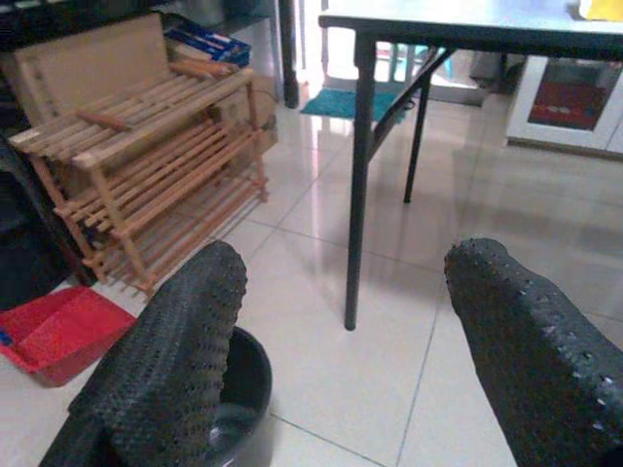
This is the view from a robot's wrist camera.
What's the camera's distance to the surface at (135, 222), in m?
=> Approximately 0.880m
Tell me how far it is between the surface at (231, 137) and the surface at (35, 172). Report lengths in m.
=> Approximately 0.599m
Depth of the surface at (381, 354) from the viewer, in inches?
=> Approximately 36.3in
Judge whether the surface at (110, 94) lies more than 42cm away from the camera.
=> Yes
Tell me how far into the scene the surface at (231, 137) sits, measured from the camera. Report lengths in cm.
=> Approximately 134.2cm
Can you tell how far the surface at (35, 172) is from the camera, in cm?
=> Approximately 89.3cm
